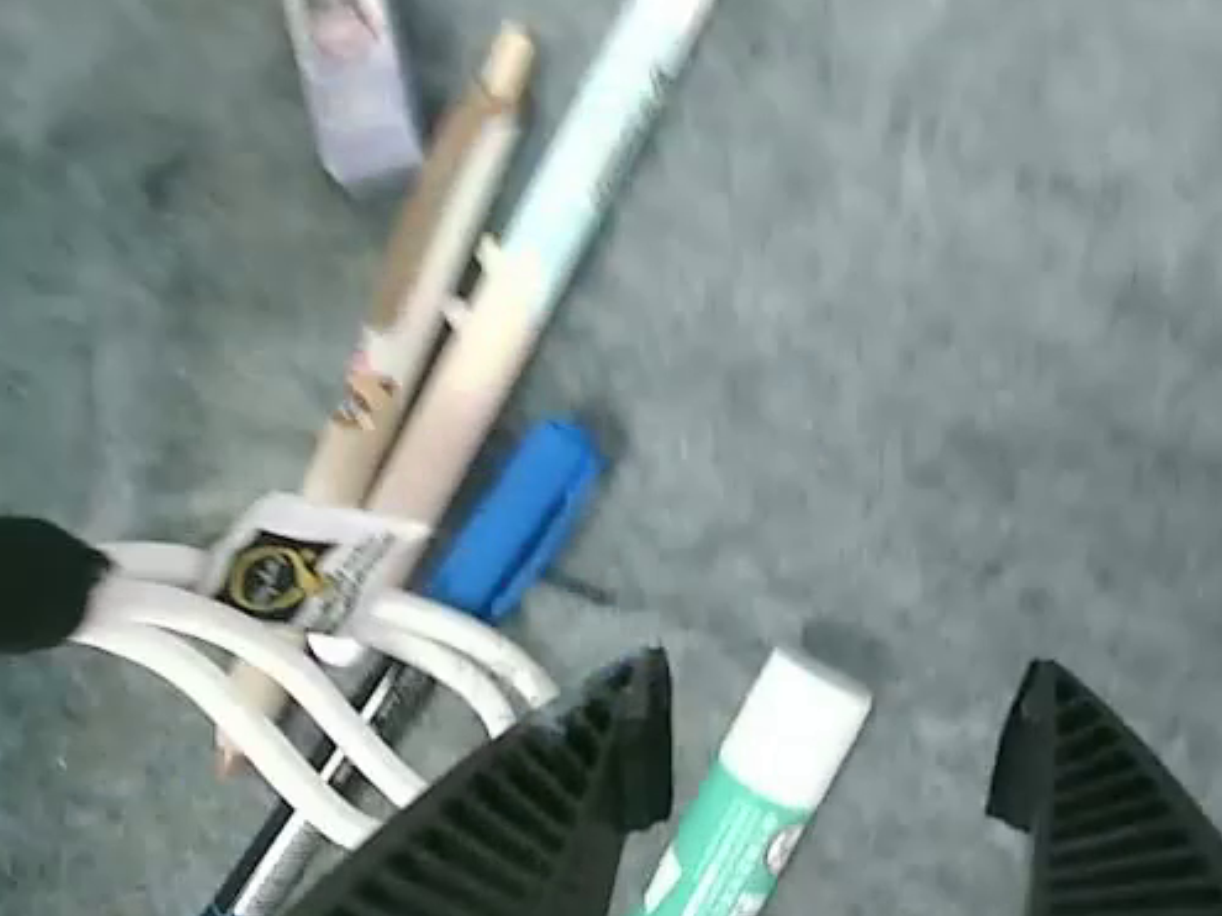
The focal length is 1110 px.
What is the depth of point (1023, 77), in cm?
21.5
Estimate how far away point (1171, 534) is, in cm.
20.8
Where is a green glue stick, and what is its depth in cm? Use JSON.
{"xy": [702, 892], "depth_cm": 19.7}
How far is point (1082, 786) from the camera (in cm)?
10.7
